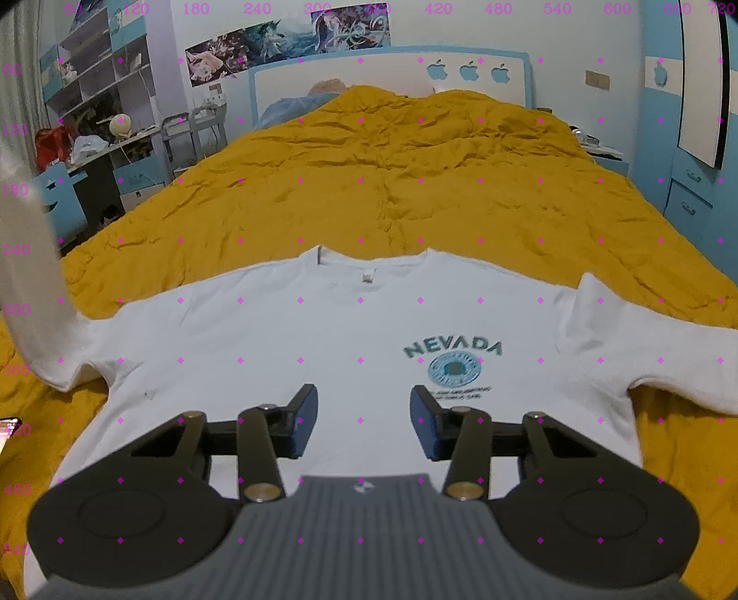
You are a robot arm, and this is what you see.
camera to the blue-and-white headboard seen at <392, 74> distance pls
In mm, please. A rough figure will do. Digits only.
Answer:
1530
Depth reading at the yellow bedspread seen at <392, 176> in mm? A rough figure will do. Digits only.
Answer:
796
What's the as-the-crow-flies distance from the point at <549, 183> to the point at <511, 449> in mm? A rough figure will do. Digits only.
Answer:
831
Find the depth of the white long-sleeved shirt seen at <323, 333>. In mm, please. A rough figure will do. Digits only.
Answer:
365
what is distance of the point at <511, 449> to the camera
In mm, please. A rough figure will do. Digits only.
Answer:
84
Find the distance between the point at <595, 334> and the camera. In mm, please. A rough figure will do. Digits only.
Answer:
302
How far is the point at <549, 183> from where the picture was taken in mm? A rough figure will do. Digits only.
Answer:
715
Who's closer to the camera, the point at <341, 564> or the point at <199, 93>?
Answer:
point at <341, 564>
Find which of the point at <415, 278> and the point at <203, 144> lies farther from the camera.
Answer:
point at <203, 144>
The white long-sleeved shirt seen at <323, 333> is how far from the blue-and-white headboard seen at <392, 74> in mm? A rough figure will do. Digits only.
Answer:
1753
